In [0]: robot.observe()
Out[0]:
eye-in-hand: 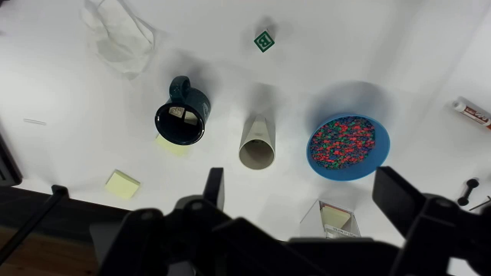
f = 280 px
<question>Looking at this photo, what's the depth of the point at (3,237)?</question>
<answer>It's 2402 millimetres away.</answer>
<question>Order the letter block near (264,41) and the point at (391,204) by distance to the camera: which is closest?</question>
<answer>Looks like the point at (391,204).</answer>
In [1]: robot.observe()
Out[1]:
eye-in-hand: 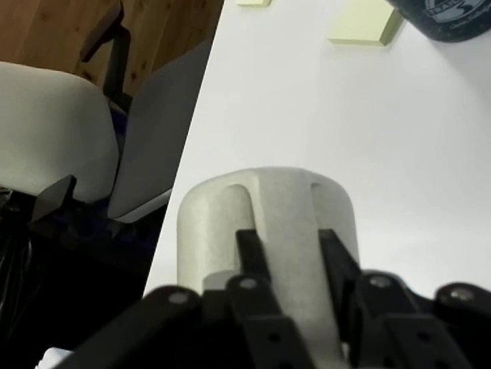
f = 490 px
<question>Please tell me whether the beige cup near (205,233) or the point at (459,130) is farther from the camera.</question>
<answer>Looks like the point at (459,130).</answer>
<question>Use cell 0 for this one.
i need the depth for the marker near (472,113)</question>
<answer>587 millimetres, roughly.</answer>
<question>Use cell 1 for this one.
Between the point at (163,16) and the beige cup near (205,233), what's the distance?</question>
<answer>They're about 2666 millimetres apart.</answer>
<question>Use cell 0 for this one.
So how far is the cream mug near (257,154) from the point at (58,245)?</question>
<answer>2558 millimetres</answer>
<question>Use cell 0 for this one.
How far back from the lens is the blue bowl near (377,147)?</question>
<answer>Around 623 millimetres.</answer>
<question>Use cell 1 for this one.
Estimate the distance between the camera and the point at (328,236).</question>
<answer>Roughly 161 millimetres.</answer>
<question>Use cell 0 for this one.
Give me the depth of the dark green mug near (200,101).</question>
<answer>The camera is 596 millimetres from the dark green mug near (200,101).</answer>
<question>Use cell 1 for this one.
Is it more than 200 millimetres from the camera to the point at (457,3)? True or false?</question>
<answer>True.</answer>
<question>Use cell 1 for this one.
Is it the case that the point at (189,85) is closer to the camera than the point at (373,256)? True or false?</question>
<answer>False.</answer>
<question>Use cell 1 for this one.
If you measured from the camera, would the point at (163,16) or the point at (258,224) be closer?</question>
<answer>It looks like the point at (258,224) is nearer.</answer>
